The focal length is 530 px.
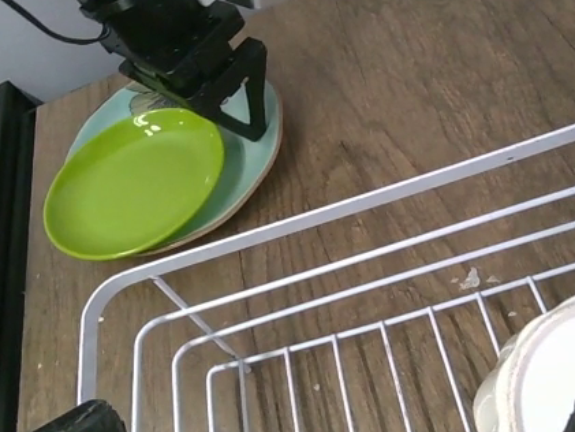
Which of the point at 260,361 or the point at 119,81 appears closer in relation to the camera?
the point at 260,361

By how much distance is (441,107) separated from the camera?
1.313 feet

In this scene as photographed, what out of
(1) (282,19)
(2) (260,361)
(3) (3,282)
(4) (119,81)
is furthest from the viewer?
(4) (119,81)

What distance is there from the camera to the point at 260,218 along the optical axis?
404 mm

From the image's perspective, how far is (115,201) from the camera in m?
0.441

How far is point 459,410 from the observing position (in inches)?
10.47

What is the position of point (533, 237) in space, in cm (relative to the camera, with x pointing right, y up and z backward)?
(13.0, -1.1, -27.0)

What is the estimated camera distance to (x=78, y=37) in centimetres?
60.5

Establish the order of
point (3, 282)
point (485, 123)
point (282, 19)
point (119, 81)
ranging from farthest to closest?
point (119, 81)
point (282, 19)
point (3, 282)
point (485, 123)

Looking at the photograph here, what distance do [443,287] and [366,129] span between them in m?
0.147

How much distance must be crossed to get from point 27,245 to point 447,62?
38.3 cm

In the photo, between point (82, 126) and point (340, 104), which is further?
point (82, 126)

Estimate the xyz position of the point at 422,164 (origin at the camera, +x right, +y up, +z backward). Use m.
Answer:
(0.098, 0.037, -0.379)

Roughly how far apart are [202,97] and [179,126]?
0.120m

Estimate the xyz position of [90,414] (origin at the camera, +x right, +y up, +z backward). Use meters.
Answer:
(-0.031, -0.032, -0.086)

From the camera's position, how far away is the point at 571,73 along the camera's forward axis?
376mm

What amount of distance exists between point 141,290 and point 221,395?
4.39 inches

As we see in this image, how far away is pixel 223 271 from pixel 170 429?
0.367 ft

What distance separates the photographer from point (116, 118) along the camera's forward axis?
486mm

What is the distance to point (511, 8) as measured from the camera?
16.85 inches

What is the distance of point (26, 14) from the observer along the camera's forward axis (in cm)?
56.6

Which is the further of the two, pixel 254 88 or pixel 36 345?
pixel 36 345

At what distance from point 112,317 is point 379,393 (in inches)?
8.20
